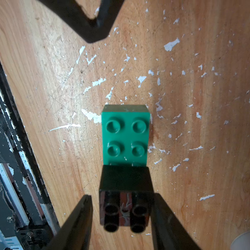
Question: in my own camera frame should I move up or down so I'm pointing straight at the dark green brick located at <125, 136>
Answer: up

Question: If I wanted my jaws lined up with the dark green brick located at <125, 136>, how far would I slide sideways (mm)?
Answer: right: 2 mm

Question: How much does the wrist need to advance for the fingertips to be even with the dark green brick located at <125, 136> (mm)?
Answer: 20 mm

